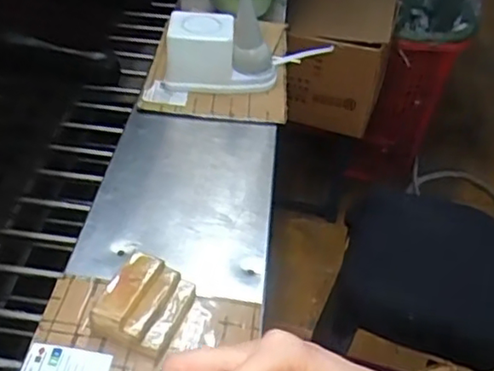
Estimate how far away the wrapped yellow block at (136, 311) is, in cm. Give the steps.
Edges: (163, 260), (114, 341)
True size ≈ 10.1 cm
Size in the image = √((163 − 114)² + (341 − 260)²) = 95 px
Focal length ≈ 620 px
Depth = focal length × true size ÷ size in the image = 620 × 10.1 ÷ 95 = 65.9 cm
